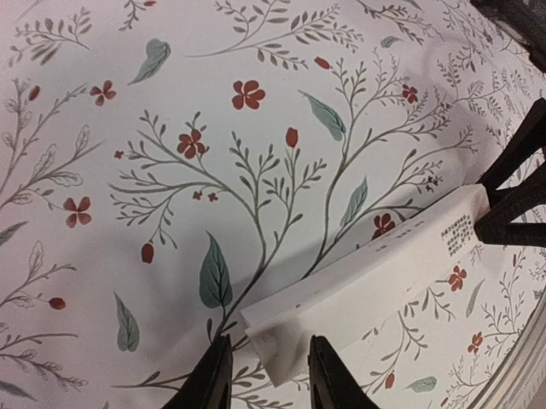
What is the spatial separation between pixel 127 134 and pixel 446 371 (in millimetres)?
238

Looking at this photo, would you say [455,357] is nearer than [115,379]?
No

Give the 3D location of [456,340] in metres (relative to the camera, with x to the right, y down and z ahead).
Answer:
(0.128, 0.096, 0.155)

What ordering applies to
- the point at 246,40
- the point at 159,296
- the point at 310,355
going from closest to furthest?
the point at 310,355
the point at 159,296
the point at 246,40

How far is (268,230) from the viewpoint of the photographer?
0.127m

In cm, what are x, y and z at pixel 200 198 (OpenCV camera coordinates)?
(-2.9, 0.0, 12.1)

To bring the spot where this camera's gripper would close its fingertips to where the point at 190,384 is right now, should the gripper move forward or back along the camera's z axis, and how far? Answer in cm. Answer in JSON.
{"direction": "back", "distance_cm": 3.0}

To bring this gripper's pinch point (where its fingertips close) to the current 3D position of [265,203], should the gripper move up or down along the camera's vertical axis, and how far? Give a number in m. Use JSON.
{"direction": "up", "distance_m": 0.051}

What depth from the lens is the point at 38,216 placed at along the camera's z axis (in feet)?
0.326

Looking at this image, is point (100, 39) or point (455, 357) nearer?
point (100, 39)

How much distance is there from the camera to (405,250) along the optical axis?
0.116 metres

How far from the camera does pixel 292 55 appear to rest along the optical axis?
140mm

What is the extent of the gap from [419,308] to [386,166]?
0.085 m

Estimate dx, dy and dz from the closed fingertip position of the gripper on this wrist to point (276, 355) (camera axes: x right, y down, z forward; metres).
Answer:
(0.002, 0.004, 0.003)

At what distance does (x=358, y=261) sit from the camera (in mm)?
121

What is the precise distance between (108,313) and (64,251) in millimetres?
33

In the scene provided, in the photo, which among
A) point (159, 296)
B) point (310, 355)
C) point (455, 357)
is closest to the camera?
point (310, 355)

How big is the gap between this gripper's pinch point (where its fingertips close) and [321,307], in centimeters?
2.4

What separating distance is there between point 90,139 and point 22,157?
36mm

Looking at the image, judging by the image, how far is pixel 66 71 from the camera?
0.353ft

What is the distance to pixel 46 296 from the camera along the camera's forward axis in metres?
0.097

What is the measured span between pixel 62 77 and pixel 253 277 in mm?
132

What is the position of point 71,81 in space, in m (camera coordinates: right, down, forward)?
(-0.094, -0.056, 0.108)

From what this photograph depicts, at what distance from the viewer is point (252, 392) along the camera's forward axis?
11.7 centimetres

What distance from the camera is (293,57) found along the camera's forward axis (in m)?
0.140

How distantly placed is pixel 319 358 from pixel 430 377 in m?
0.133
